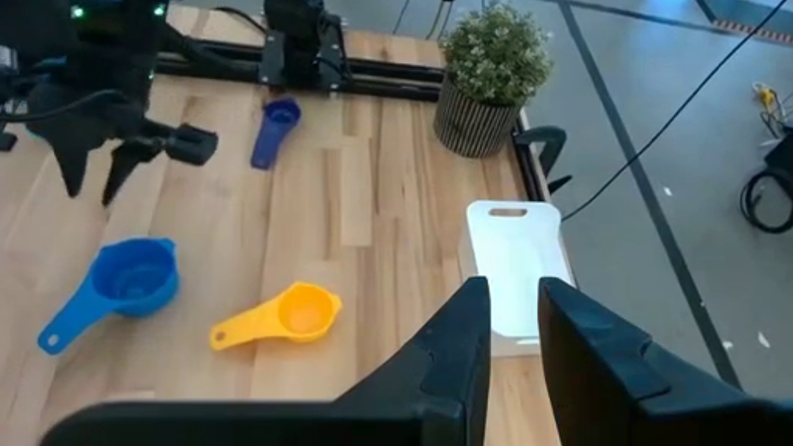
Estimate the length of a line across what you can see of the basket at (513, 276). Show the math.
Real size ≈ 20.6 cm
Opposite edges: (502, 202), (533, 354)
Size in the image = √((533 − 502)² + (354 − 202)²) = 155 px
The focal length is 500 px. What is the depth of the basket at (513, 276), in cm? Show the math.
Distance from the camera = focal length × real size / size in the image = 500 × 20.6 / 155 = 66.5 cm
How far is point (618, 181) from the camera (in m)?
2.237
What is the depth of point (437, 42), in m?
1.005
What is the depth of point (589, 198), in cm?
212.4
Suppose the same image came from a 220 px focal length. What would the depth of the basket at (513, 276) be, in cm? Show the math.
Distance from the camera = focal length × real size / size in the image = 220 × 20.6 / 155 = 29.2 cm
